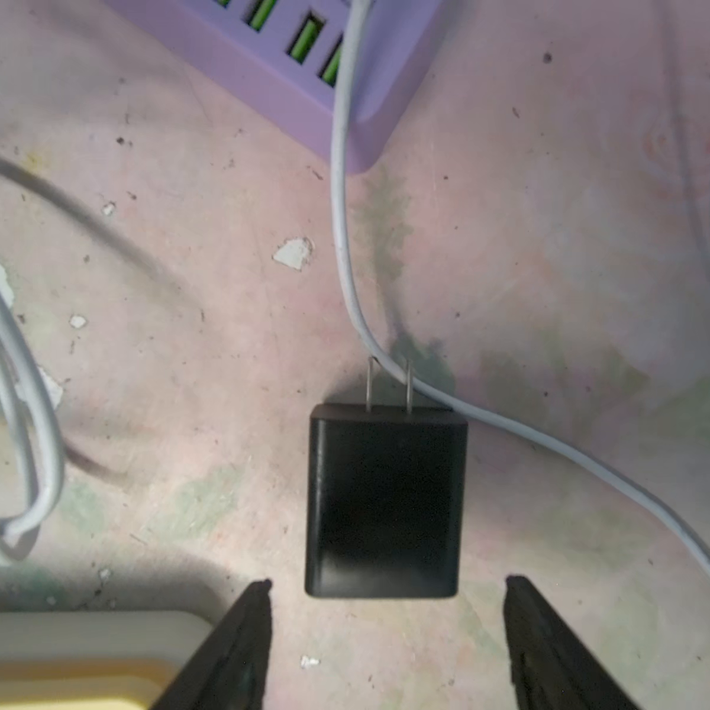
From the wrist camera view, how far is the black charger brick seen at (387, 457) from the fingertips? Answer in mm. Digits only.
34
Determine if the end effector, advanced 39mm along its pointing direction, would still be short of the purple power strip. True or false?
True.
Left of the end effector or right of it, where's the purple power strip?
left
